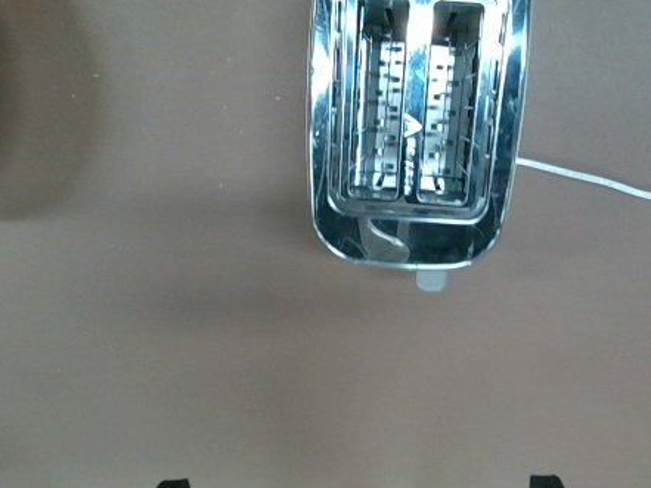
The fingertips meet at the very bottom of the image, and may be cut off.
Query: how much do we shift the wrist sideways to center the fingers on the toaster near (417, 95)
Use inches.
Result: 1.0 in right
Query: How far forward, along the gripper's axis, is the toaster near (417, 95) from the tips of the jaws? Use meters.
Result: 0.262 m
